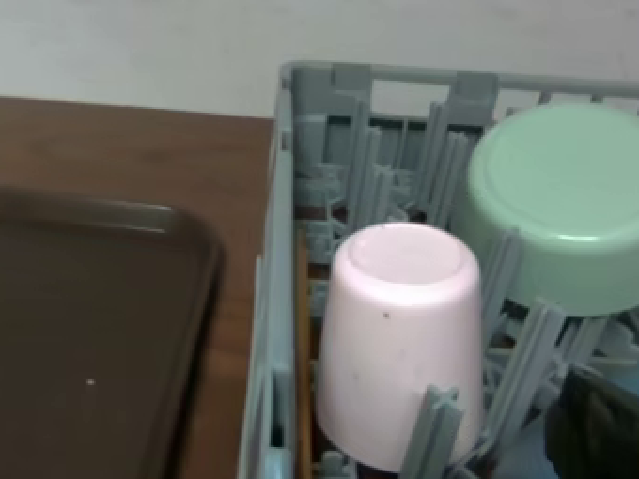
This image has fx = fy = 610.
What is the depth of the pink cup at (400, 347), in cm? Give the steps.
True size ≈ 6.2 cm
Edges: (322, 347), (482, 347)
Apparent size = 482 − 322 = 160 px
Depth = focal length × true size / apparent size = 610 × 6.2 / 160 = 23.6 cm
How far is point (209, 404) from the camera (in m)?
0.31
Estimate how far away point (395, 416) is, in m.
0.24
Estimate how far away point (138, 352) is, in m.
0.33
